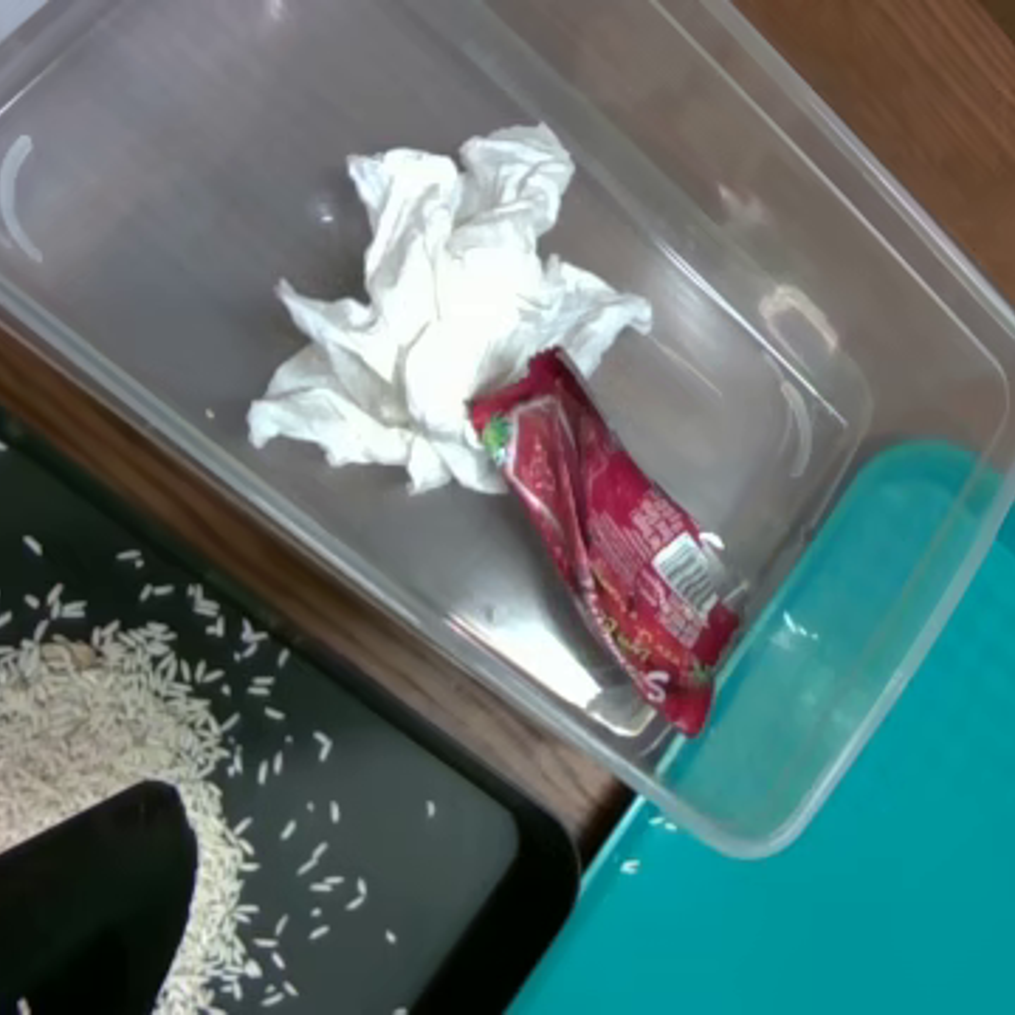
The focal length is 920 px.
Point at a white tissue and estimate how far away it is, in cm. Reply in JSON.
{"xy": [472, 308], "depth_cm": 27.5}
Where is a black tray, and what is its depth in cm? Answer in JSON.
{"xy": [472, 872], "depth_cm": 31.7}
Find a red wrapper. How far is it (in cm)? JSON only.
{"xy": [641, 573], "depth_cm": 32.0}
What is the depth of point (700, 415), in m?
0.36
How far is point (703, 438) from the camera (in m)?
0.36
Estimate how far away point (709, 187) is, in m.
0.34
